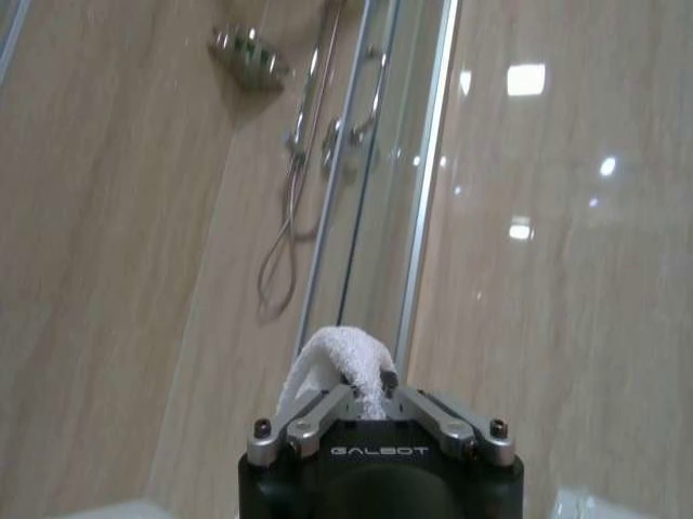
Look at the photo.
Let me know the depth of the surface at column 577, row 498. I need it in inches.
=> 25.4
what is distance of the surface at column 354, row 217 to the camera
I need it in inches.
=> 28.3
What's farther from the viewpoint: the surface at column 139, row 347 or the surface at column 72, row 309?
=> surface at column 139, row 347
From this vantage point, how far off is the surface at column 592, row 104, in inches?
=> 38.3
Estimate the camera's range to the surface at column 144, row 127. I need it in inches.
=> 46.5
